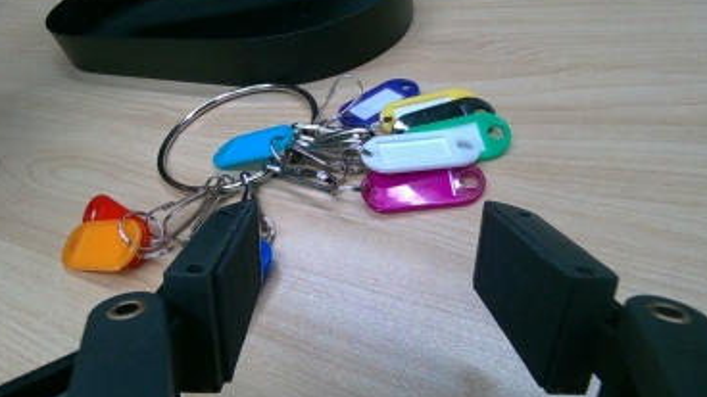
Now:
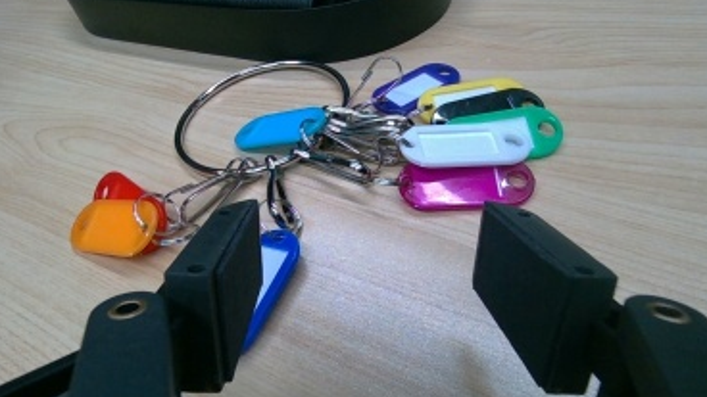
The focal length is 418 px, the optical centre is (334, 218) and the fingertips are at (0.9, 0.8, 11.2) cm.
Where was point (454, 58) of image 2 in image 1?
[414, 73]
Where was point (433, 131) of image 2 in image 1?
[391, 140]
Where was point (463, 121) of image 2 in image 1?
[420, 130]
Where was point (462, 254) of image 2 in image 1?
[420, 250]
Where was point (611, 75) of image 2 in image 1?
[556, 80]
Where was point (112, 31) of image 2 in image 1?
[98, 66]
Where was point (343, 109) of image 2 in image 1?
[311, 125]
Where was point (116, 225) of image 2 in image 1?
[103, 243]
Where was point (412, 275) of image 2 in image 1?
[374, 271]
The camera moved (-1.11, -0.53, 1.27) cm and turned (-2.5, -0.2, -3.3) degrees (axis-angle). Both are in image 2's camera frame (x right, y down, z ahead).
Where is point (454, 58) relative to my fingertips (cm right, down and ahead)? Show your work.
Match in image 1: (414, 73)
Lens distortion: small
Without the rotation = (414, 73) rotated by (2.5, 0.2, 3.3) degrees = (426, 57)
Disparity in x = 426 - 454 = -28 px
Pixels from centre = 426 - 334 = 92 px
Depth = (focal length * move right - pixels from centre * move ahead) / disparity = (418 * (-1.11) - 92 * 1.27) / (-28) = (-463.98 - 116.84) / (-28) = -580.82 / (-28) = 20.7 cm
Right of the camera = (x - centre x) * depth / focal length = (454 - 334) * 20.7 / 418 = 5.9 cm
Down from the camera = (y - centre y) * depth / focal length = (58 - 218) * 20.7 / 418 = -7.9 cm
Offset = (right, down, depth) - fingertips = (5.9, -7.9, 20.7) - (0.9, 0.8, 11.2) = (5.0, -8.7, 9.5) cm
Would the fingertips close on that exact spot? no
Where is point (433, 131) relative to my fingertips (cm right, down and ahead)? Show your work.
Match in image 1: (391, 140)
Lens distortion: small
Without the rotation = (391, 140) rotated by (2.5, 0.2, 3.3) degrees = (398, 124)
Disparity in x = 398 - 433 = -35 px
Pixels from centre = 398 - 334 = 64 px
Depth = (focal length * move right - pixels from centre * move ahead) / disparity = (418 * (-1.11) - 64 * 1.27) / (-35) = (-463.98 - 81.28) / (-35) = -545.26 / (-35) = 15.6 cm
Right of the camera = (x - centre x) * depth / focal length = (433 - 334) * 15.6 / 418 = 3.7 cm
Down from the camera = (y - centre y) * depth / focal length = (131 - 218) * 15.6 / 418 = -3.2 cm
Offset = (right, down, depth) - fingertips = (3.7, -3.2, 15.6) - (0.9, 0.8, 11.2) = (2.8, -4.0, 4.4) cm
Would the fingertips close on that exact spot? no
